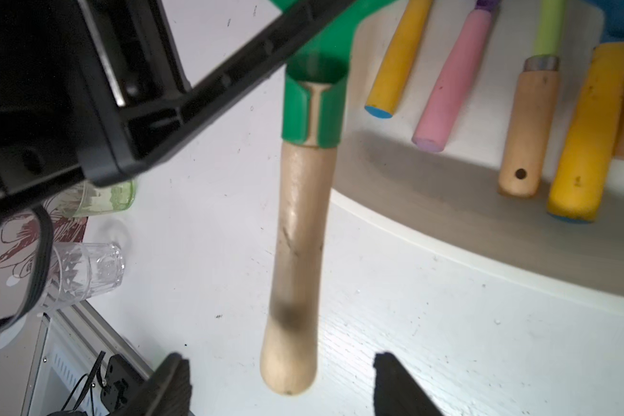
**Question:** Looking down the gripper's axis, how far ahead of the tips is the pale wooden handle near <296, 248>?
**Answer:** Estimated 2.2 centimetres.

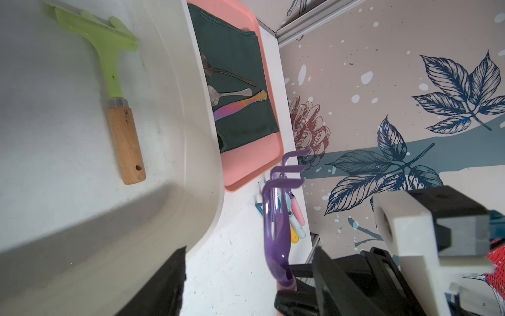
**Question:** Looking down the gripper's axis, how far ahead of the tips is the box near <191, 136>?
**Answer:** Estimated 15.6 centimetres.

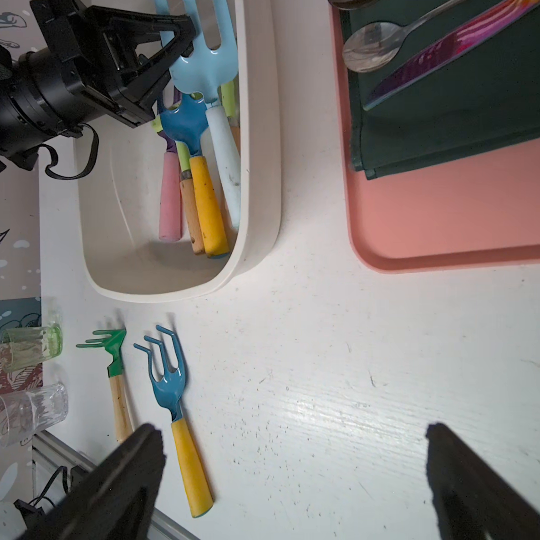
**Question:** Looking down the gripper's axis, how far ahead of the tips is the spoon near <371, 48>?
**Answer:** Estimated 22.1 centimetres.

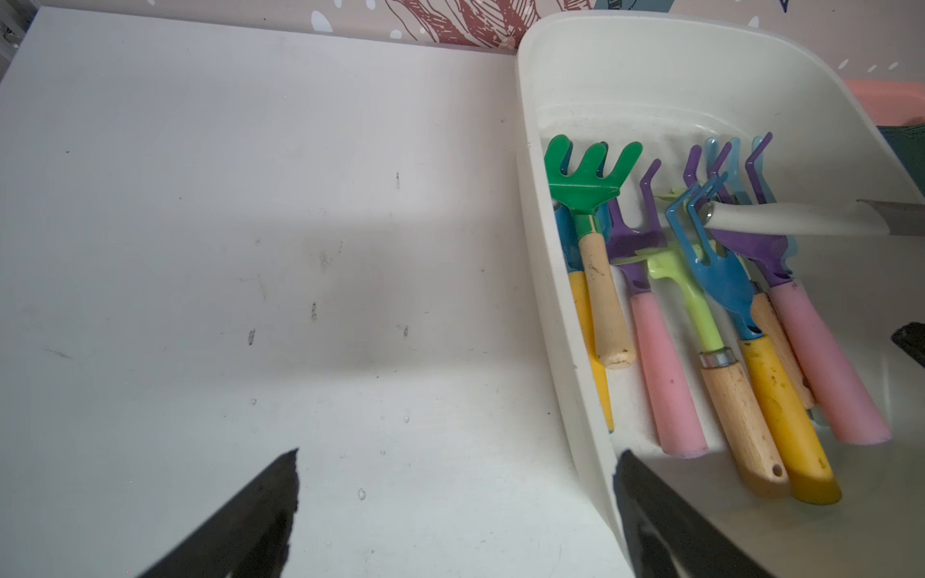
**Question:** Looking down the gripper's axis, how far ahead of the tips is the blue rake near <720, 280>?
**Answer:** Estimated 13.9 centimetres.

